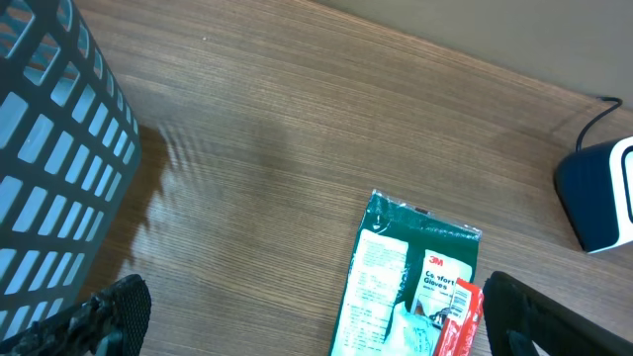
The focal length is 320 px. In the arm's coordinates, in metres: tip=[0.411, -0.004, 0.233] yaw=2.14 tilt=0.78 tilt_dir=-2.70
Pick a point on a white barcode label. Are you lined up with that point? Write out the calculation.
White barcode label: at (460, 303)
Going straight down, the gripper lands at: (283, 286)
Offset right in the image: about 0.185 m
Offset up in the image: about -0.015 m
Image right, in the arm's axes = (cos(yaw), sin(yaw)) = (cos(2.14), sin(2.14)) = (-0.539, 0.842)
Image up, in the arm's axes = (-sin(yaw), cos(yaw)) = (-0.842, -0.539)
Move = offset right * image right + offset up * image up = 0.185 * (-0.539, 0.842) + (-0.015) * (-0.842, -0.539) = (-0.087, 0.164) m
Target = tip + move = (0.411, -0.004) + (-0.087, 0.164) = (0.324, 0.160) m
Distance to move = sqrt((-0.087)^2 + 0.164^2) = 0.186 m
Lined up (within 0.02 m)? 0.186 >= 0.02, so no
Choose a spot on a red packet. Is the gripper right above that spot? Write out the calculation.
Red packet: at (460, 324)
Going straight down, the gripper lands at: (283, 286)
Offset right in the image: about 0.182 m
Offset up in the image: about -0.036 m
Image right, in the arm's axes = (cos(yaw), sin(yaw)) = (cos(2.14), sin(2.14)) = (-0.539, 0.842)
Image up, in the arm's axes = (-sin(yaw), cos(yaw)) = (-0.842, -0.539)
Move = offset right * image right + offset up * image up = 0.182 * (-0.539, 0.842) + (-0.036) * (-0.842, -0.539) = (-0.068, 0.173) m
Target = tip + move = (0.411, -0.004) + (-0.068, 0.173) = (0.343, 0.169) m
Distance to move = sqrt((-0.068)^2 + 0.173^2) = 0.186 m
Lined up (within 0.02 m)? 0.186 >= 0.02, so no
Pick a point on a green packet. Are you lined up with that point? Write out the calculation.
Green packet: at (416, 250)
Going straight down, the gripper lands at: (283, 286)
Offset right in the image: about 0.140 m
Offset up in the image: about 0.037 m
Image right, in the arm's axes = (cos(yaw), sin(yaw)) = (cos(2.14), sin(2.14)) = (-0.539, 0.842)
Image up, in the arm's axes = (-sin(yaw), cos(yaw)) = (-0.842, -0.539)
Move = offset right * image right + offset up * image up = 0.140 * (-0.539, 0.842) + 0.037 * (-0.842, -0.539) = (-0.107, 0.098) m
Target = tip + move = (0.411, -0.004) + (-0.107, 0.098) = (0.304, 0.094) m
Distance to move = sqrt((-0.107)^2 + 0.098^2) = 0.145 m
Lined up (within 0.02 m)? 0.145 >= 0.02, so no
